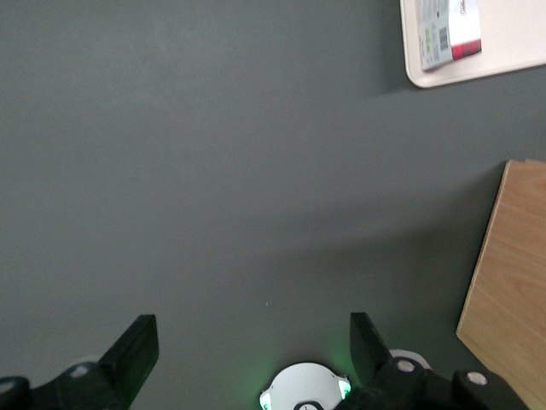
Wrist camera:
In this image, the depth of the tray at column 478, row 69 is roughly 53.5 centimetres.
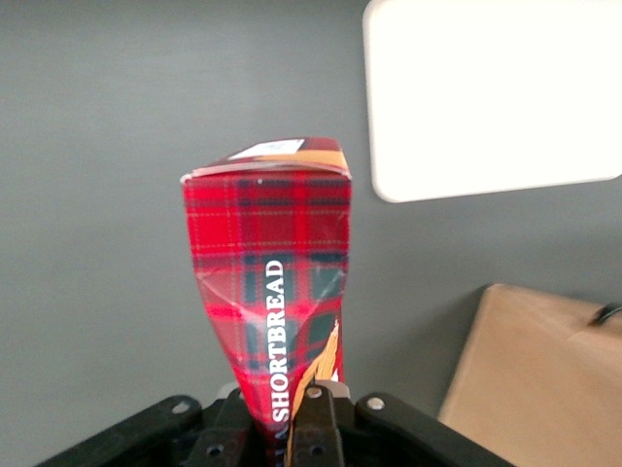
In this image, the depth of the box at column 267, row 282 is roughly 8.9 centimetres.
